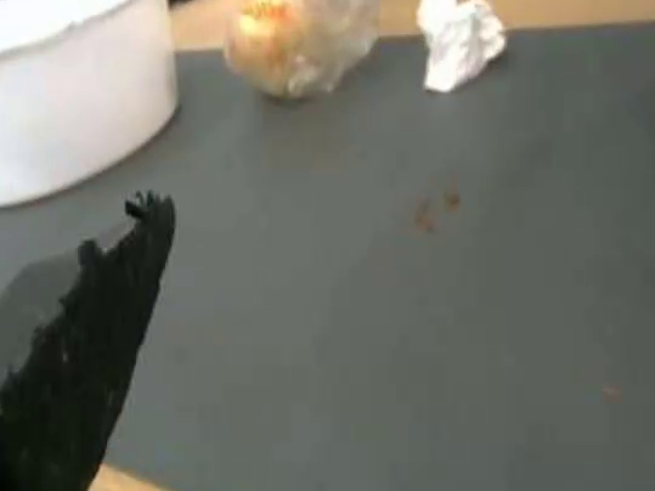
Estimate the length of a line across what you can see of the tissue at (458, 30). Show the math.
Real size ~ 5.8 cm
Endpoints: (424, 34), (502, 25)
Apparent size = sqrt((502 - 424)**2 + (34 - 25)**2) = 79 px
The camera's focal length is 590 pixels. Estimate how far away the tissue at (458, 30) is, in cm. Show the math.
Distance = focal length * real size / apparent size = 590 * 5.8 / 79 = 43.3 cm
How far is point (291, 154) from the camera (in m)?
0.414
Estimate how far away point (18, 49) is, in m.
0.390
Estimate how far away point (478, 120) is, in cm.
39.3
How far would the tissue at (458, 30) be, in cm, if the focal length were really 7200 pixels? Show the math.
Distance = focal length * real size / apparent size = 7200 * 5.8 / 79 = 528.6 cm
